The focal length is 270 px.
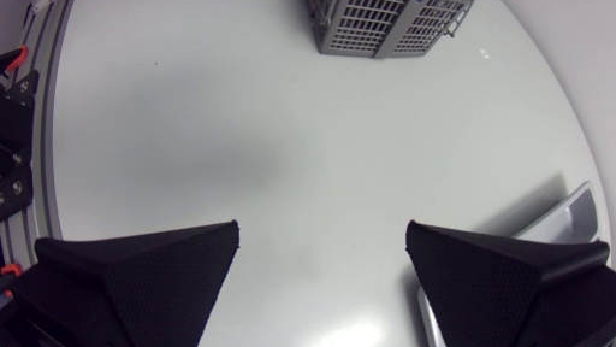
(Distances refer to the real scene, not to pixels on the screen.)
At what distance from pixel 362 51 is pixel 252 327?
0.970ft

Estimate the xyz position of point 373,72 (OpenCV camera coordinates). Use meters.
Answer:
(0.073, -0.114, 0.289)

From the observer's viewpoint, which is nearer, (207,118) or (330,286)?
(330,286)

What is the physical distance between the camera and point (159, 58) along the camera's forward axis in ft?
0.822

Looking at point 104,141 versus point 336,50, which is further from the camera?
point 336,50

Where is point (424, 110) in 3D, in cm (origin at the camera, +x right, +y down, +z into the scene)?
(13.2, -7.2, 28.7)

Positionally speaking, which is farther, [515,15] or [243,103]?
[515,15]

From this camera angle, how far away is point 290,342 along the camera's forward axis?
0.664 feet

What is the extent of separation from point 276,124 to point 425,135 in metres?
0.160

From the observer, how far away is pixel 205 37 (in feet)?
0.872

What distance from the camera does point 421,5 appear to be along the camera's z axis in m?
0.203

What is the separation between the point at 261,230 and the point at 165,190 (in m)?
0.093

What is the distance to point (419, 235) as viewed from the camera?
0.090 m

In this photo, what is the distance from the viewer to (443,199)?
0.858 ft

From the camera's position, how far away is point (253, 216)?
0.746ft

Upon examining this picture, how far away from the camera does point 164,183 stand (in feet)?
0.723

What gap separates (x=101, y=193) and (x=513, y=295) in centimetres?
29.0
